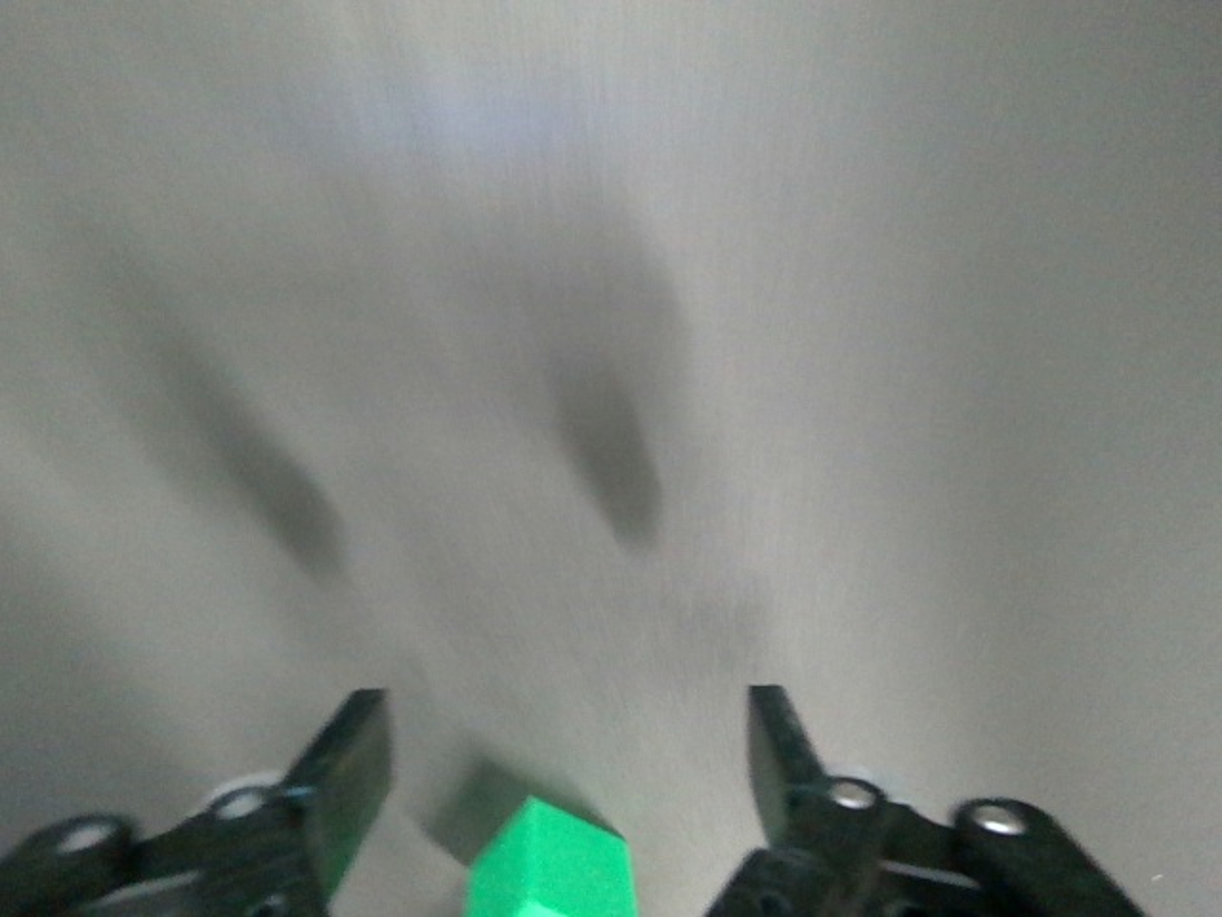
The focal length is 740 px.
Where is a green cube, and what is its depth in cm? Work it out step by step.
Location: (548, 864)
Edges: (480, 856), (629, 856)
Apparent span = 629 − 480 = 149 px
Physical span ≈ 4.3 cm
Depth = focal length × physical span / apparent span = 740 × 4.3 / 149 = 21.4 cm
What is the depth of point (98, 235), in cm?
14.9
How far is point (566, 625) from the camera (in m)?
0.19
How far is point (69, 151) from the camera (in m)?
0.14
